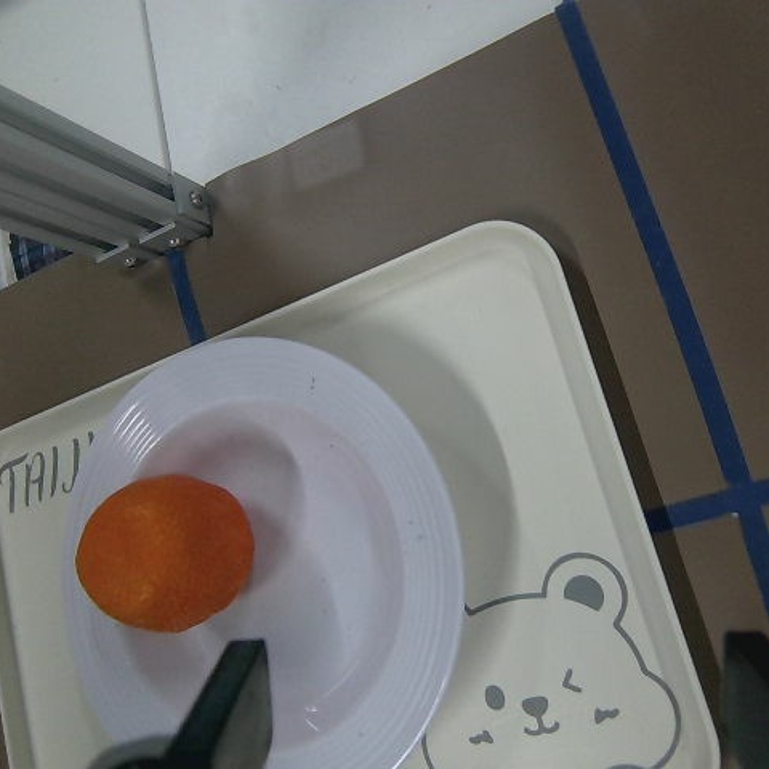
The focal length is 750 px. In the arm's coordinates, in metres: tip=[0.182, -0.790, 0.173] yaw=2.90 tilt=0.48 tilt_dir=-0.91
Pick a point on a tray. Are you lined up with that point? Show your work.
Tray: at (572, 676)
Going straight down, the gripper lands at: (620, 585)
Offset right in the picture ≈ -0.023 m
Offset up in the picture ≈ -0.038 m
Picture right, in the arm's axes = (cos(yaw), sin(yaw)) = (cos(2.90), sin(2.90)) = (-0.971, 0.239)
Picture up, in the arm's axes = (-sin(yaw), cos(yaw)) = (-0.239, -0.971)
Move = offset right * picture right + offset up * picture up = -0.023 * (-0.971, 0.239) + (-0.038) * (-0.239, -0.971) = (0.031, 0.031) m
New position = tip + move = (0.182, -0.790) + (0.031, 0.031) = (0.213, -0.759) m
Length of the move = sqrt(0.031^2 + 0.031^2) = 0.044 m
Lined up (within 0.02 m)? 0.044 >= 0.02, so no
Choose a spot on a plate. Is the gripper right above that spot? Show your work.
Plate: at (353, 596)
Going straight down, the gripper lands at: (620, 585)
Offset right in the picture ≈ -0.126 m
Offset up in the picture ≈ -0.006 m
Picture right, in the arm's axes = (cos(yaw), sin(yaw)) = (cos(2.90), sin(2.90)) = (-0.971, 0.239)
Picture up, in the arm's axes = (-sin(yaw), cos(yaw)) = (-0.239, -0.971)
Move = offset right * picture right + offset up * picture up = -0.126 * (-0.971, 0.239) + (-0.006) * (-0.239, -0.971) = (0.124, -0.024) m
New position = tip + move = (0.182, -0.790) + (0.124, -0.024) = (0.306, -0.814) m
Length of the move = sqrt(0.124^2 + (-0.024)^2) = 0.126 m
Lined up (within 0.02 m)? 0.126 >= 0.02, so no
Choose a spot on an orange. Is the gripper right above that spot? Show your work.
Orange: at (167, 545)
Going straight down, the gripper lands at: (620, 585)
Offset right in the picture ≈ -0.178 m
Offset up in the picture ≈ 0.021 m
Picture right, in the arm's axes = (cos(yaw), sin(yaw)) = (cos(2.90), sin(2.90)) = (-0.971, 0.239)
Picture up, in the arm's axes = (-sin(yaw), cos(yaw)) = (-0.239, -0.971)
Move = offset right * picture right + offset up * picture up = -0.178 * (-0.971, 0.239) + 0.021 * (-0.239, -0.971) = (0.168, -0.063) m
New position = tip + move = (0.182, -0.790) + (0.168, -0.063) = (0.350, -0.853) m
Length of the move = sqrt(0.168^2 + (-0.063)^2) = 0.179 m
Lined up (within 0.02 m)? 0.179 >= 0.02, so no
